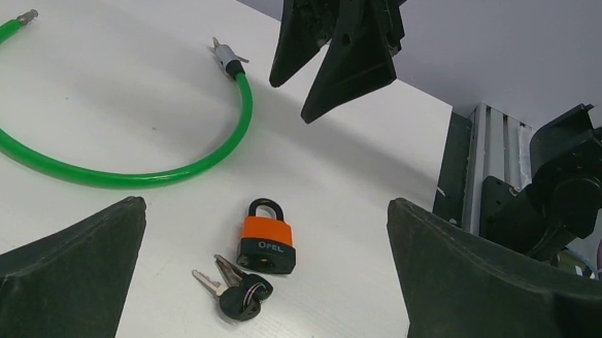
<question>How far does the padlock located at <266, 250> lie from the point of view of this shot in m? Return JSON.</question>
<answer>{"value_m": 0.310}</answer>
<question>What distance is the key located at <259, 290> from the robot's fingertips in m? Return JSON.</question>
<answer>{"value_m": 0.166}</answer>
